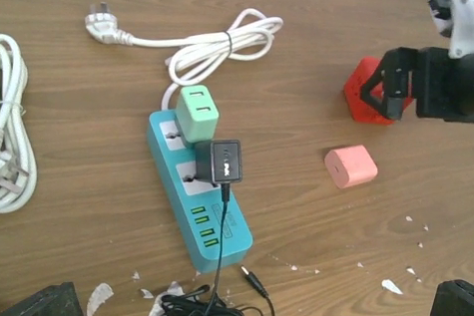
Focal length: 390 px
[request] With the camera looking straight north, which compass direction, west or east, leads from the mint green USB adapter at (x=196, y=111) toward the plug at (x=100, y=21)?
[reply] west
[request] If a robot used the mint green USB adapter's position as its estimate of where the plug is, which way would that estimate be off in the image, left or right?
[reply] right
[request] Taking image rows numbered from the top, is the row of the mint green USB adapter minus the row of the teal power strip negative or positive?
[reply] negative
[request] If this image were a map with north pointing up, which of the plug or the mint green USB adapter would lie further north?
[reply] the plug
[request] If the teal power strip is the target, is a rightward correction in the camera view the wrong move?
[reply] yes
